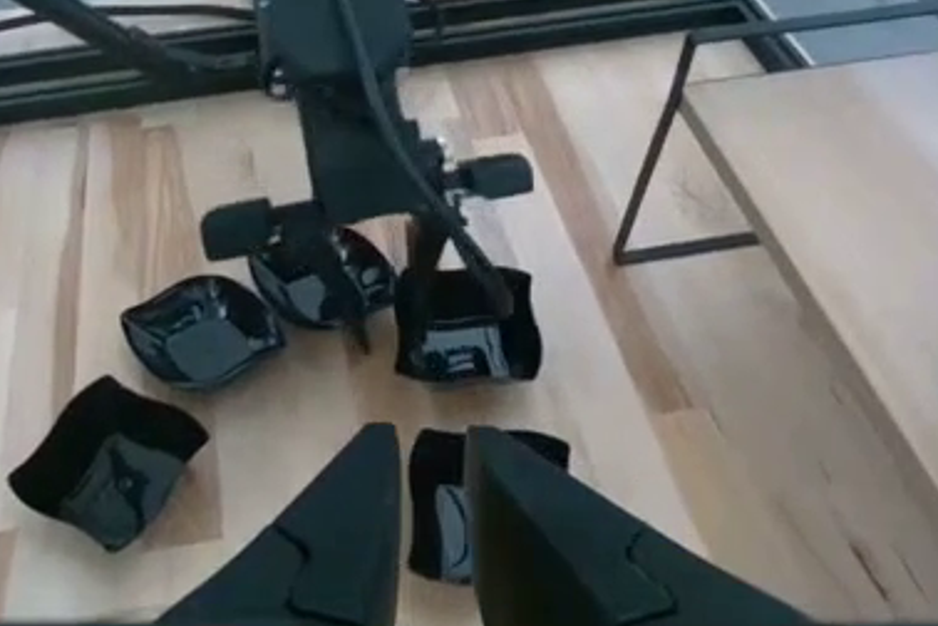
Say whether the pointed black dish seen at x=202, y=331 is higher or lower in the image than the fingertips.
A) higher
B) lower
A)
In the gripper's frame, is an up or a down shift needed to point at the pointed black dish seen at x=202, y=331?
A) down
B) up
A)
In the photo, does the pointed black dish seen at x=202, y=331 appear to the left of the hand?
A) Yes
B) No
A)
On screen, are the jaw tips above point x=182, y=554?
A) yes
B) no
A)
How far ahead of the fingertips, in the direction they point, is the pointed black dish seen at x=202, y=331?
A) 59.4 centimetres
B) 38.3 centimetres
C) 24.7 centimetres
B)
